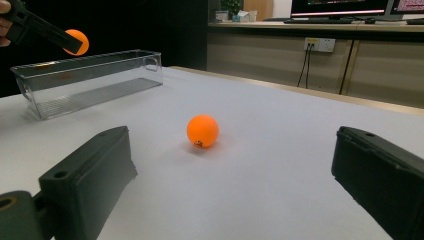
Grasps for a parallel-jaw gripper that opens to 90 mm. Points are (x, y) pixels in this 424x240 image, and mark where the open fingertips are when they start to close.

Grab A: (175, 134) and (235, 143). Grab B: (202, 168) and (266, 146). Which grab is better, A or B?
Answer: A

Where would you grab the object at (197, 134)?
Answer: [[171, 149], [233, 134]]

